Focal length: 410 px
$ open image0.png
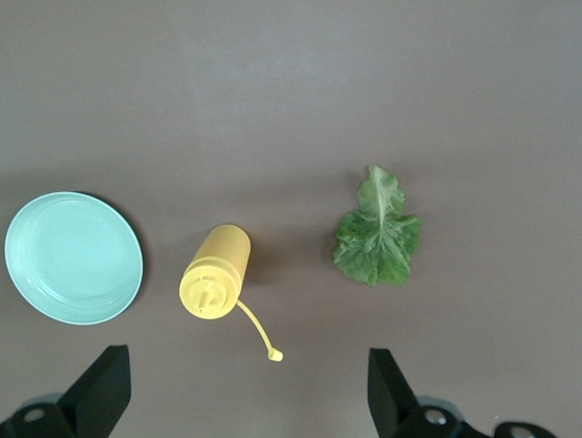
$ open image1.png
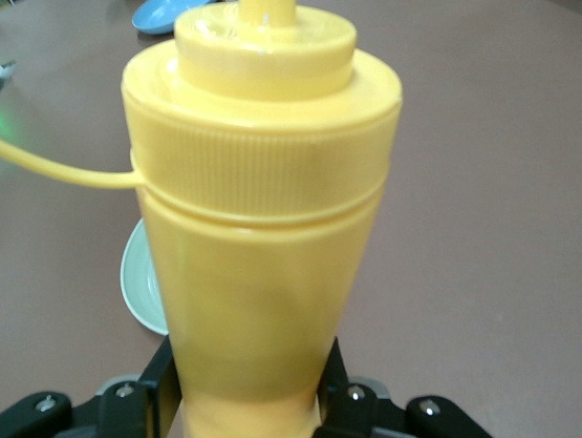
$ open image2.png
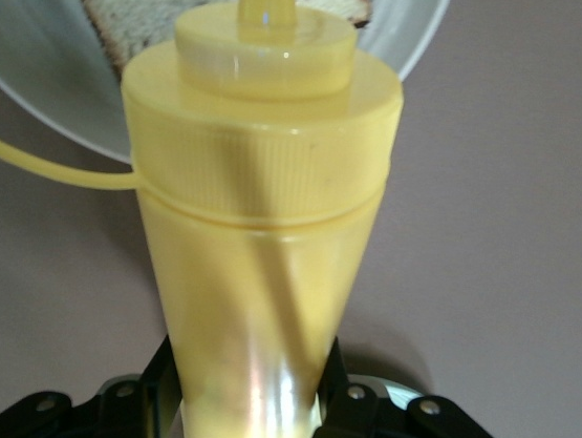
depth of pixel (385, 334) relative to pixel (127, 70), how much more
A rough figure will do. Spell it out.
Eighteen centimetres.
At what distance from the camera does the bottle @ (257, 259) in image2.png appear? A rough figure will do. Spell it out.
Eight centimetres.
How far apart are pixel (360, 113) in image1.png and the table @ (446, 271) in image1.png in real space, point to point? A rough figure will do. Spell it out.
Twenty-eight centimetres.
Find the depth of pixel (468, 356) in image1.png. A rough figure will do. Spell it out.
Twenty-eight centimetres.
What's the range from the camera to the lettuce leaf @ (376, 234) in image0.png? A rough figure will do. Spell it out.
Fifty-six centimetres.
